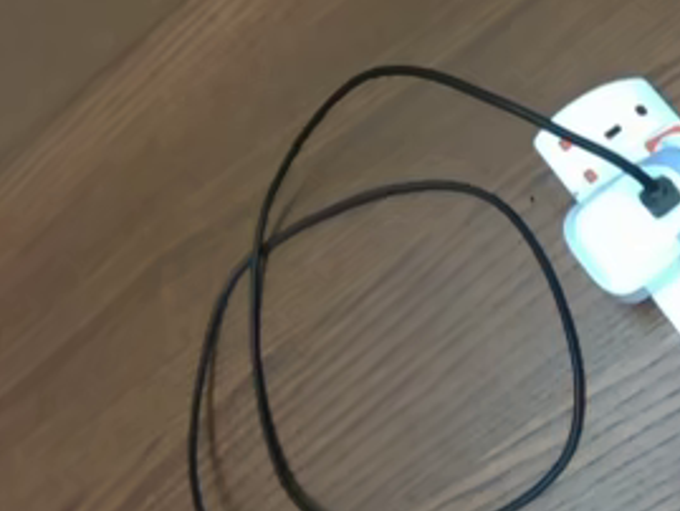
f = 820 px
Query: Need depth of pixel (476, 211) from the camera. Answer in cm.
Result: around 44.9 cm
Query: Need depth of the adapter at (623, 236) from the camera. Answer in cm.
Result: around 35.1 cm
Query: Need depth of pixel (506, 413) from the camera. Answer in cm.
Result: around 41.4 cm
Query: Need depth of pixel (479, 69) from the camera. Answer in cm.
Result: around 47.0 cm
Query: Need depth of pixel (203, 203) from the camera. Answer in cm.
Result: around 54.2 cm
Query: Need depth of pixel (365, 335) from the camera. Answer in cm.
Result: around 46.4 cm
